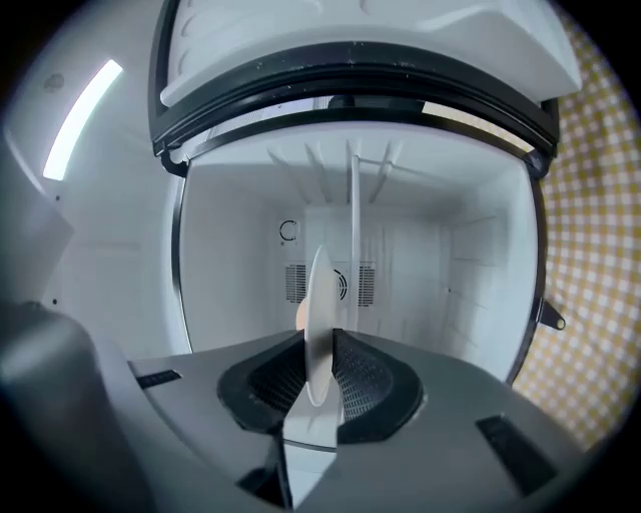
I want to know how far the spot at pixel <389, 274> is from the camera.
about 30.2 centimetres

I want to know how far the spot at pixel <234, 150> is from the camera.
about 13.1 centimetres

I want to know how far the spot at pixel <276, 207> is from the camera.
about 31.6 centimetres

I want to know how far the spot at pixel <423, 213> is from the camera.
about 28.2 centimetres

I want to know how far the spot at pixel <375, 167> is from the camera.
about 15.8 centimetres

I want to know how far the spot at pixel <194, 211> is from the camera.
about 15.1 centimetres

